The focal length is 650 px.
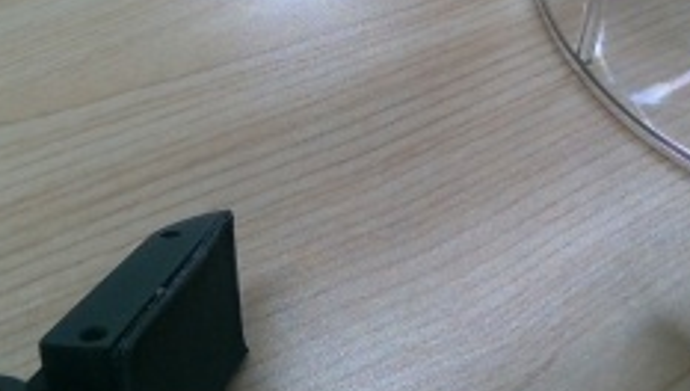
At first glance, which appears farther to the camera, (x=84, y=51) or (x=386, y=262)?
(x=84, y=51)

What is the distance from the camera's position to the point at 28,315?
4.40 inches

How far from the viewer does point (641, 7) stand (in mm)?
135

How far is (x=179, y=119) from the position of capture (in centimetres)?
13.1

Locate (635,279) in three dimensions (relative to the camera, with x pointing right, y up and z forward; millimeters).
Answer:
(49, -14, 104)

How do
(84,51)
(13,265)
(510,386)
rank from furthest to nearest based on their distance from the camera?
1. (84,51)
2. (13,265)
3. (510,386)

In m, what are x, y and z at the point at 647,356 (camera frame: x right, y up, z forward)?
(0.048, -0.026, 0.097)

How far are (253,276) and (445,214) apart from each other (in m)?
0.04

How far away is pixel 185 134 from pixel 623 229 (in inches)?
3.30

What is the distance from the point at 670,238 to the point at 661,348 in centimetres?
2.0

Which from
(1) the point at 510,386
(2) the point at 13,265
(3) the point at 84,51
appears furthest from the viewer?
(3) the point at 84,51

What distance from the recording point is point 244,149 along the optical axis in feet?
0.41

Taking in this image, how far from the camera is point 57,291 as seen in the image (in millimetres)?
114

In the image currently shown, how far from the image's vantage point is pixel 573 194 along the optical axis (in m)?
0.11

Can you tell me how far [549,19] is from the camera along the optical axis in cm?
13.5

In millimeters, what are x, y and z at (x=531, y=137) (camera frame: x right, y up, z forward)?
(36, 11, 120)

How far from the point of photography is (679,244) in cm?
10.6

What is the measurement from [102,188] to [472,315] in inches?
2.81

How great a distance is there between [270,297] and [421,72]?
0.06m

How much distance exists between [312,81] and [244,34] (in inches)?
0.80

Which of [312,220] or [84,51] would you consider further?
[84,51]

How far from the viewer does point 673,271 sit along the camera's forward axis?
10.4 centimetres
